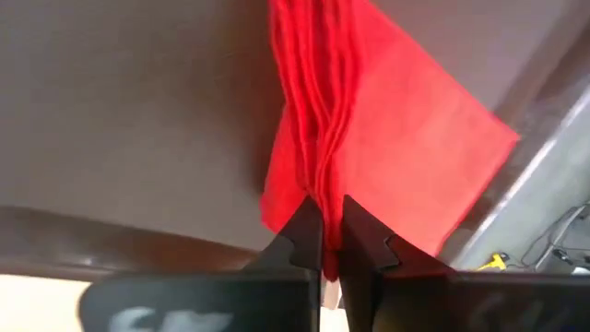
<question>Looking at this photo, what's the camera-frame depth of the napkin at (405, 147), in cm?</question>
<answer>It's about 17.8 cm away.</answer>
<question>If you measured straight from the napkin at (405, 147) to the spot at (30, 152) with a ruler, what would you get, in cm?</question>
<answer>Approximately 18.4 cm.</answer>
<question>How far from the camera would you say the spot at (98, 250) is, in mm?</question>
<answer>That's 140 mm.</answer>
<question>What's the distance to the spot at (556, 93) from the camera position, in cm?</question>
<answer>The spot at (556, 93) sits about 20.0 cm away.</answer>
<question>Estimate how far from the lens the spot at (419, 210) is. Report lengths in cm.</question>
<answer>Roughly 20.3 cm from the viewpoint.</answer>
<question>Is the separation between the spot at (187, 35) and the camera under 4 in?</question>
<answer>no</answer>
